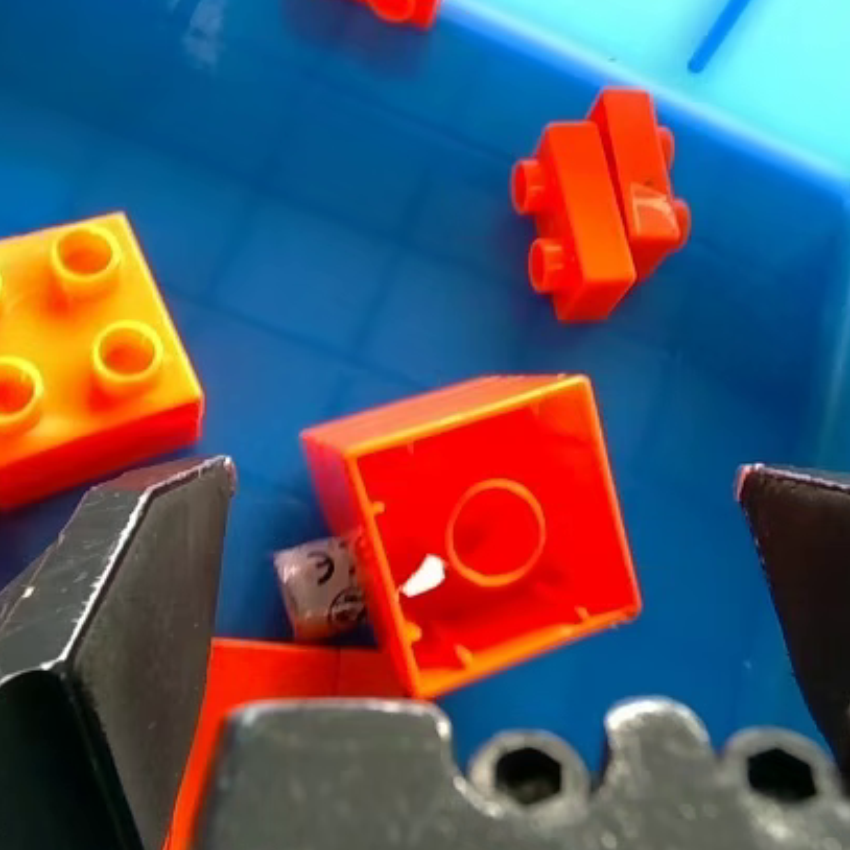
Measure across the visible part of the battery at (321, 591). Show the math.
Actual size: about 1.5 cm
Endpoints: (309, 541), (334, 638)
Size in the image = sqrt((334 - 309)^2 + (638 - 541)^2) = 100 px
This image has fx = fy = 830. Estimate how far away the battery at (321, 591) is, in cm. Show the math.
Distance = focal length * actual size / size in the image = 830 * 1.5 / 100 = 12.4 cm
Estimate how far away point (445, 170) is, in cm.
16.2
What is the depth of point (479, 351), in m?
0.151
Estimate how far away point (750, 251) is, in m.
0.171
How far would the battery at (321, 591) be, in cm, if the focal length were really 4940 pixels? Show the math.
Distance = focal length * actual size / size in the image = 4940 * 1.5 / 100 = 74.1 cm
